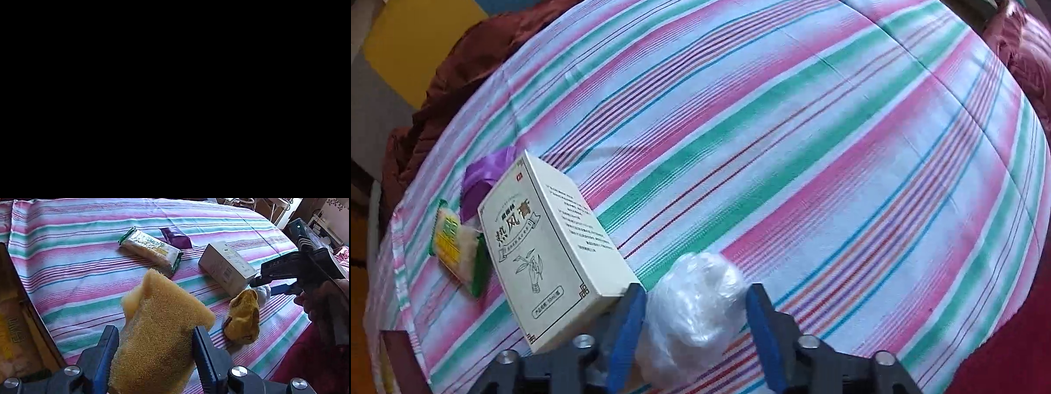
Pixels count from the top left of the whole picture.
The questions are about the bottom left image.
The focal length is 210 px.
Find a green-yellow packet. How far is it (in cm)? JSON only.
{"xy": [152, 248], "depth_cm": 36.2}
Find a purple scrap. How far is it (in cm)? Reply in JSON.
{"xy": [176, 238], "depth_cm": 39.6}
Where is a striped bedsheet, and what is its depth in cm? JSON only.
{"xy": [87, 228], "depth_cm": 37.7}
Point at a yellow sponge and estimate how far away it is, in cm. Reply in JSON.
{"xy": [159, 337], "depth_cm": 11.2}
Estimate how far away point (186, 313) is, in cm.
12.4
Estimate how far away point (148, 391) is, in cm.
9.7
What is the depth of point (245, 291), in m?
0.274
